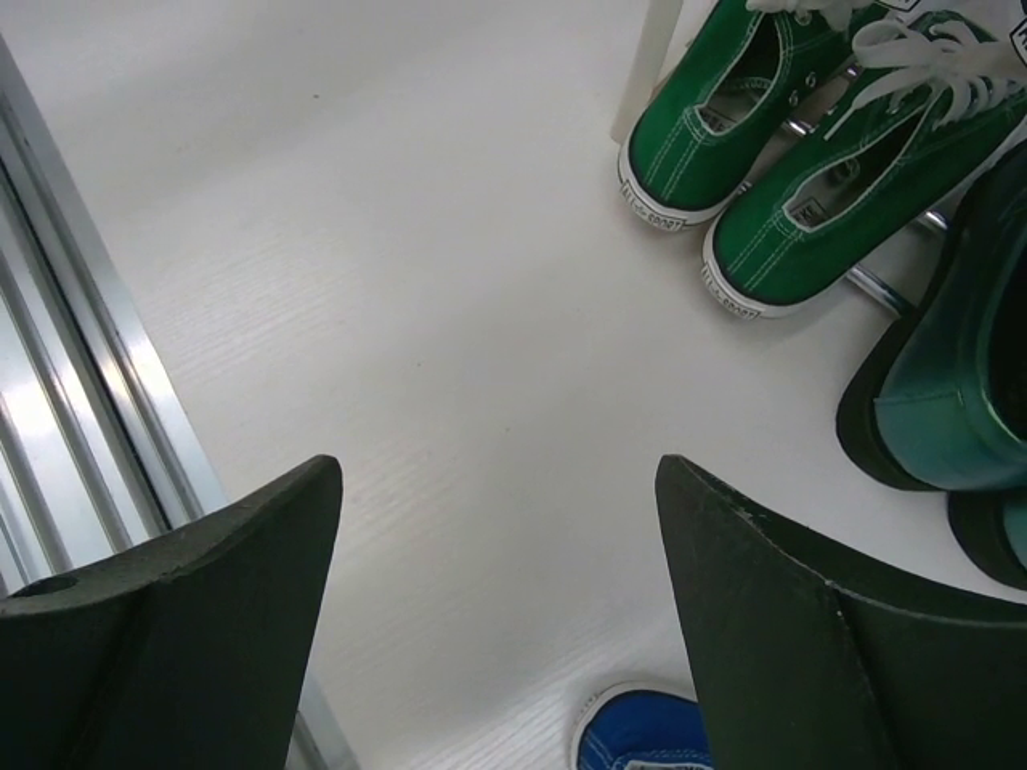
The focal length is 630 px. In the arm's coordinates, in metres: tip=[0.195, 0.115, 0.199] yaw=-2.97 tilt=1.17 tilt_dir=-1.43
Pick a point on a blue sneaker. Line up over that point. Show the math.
Blue sneaker: at (636, 725)
Spot straight below the gripper: (477, 533)
Error right in the picture ≈ 0.069 m
Error up in the picture ≈ -0.085 m
Picture right, in the arm's axes = (cos(yaw), sin(yaw)) = (cos(-2.97), sin(-2.97)) = (-0.985, -0.171)
Picture up, in the arm's axes = (-sin(yaw), cos(yaw)) = (0.171, -0.985)
Move = error right × picture right + error up × picture up = 0.069 × (-0.985, -0.171) + (-0.085) × (0.171, -0.985) = (-0.083, 0.072) m
Goal = tip + move = (0.195, 0.115) + (-0.083, 0.072) = (0.112, 0.187) m
Distance to move = √((-0.083)² + 0.072²) = 0.110 m
Lined up before the move (within 0.02 m)? 0.110 ≥ 0.02, so no
